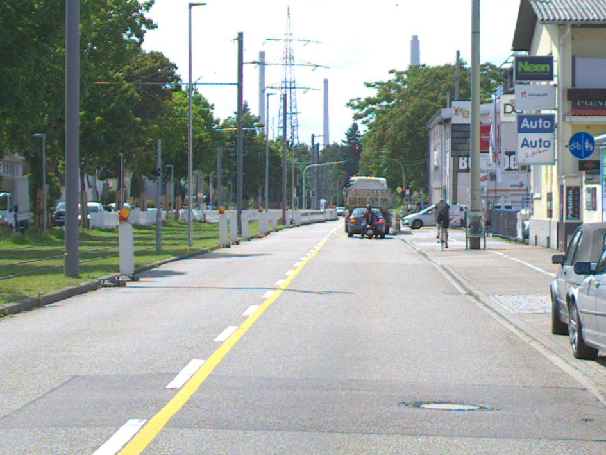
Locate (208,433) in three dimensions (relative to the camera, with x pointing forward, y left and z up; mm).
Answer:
(14090, 603, -1311)

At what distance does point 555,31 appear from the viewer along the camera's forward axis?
76979mm

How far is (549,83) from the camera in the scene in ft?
226

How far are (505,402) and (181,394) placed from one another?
8.46 feet

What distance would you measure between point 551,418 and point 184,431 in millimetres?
3079

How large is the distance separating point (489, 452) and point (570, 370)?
7429 millimetres

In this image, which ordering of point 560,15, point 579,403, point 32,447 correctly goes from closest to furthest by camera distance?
point 32,447, point 579,403, point 560,15

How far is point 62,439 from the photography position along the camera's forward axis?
1368 cm

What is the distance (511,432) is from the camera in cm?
1468

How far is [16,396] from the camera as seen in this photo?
16.9 m

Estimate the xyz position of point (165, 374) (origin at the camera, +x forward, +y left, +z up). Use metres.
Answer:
(18.72, 1.17, -1.24)

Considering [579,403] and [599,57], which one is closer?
[579,403]

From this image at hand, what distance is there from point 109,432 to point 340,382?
15.6 feet

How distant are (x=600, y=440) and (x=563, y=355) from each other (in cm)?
889

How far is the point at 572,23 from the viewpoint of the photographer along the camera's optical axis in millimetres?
71081

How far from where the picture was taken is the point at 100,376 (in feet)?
61.4

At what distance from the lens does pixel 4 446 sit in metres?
13.3

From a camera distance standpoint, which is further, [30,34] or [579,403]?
[30,34]

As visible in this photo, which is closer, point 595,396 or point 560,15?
point 595,396

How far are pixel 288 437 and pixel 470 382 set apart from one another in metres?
5.23

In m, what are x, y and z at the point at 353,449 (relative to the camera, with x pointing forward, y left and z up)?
(13.43, -0.31, -1.35)

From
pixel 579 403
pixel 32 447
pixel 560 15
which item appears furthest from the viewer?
pixel 560 15

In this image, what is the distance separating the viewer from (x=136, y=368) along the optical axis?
19.6 m
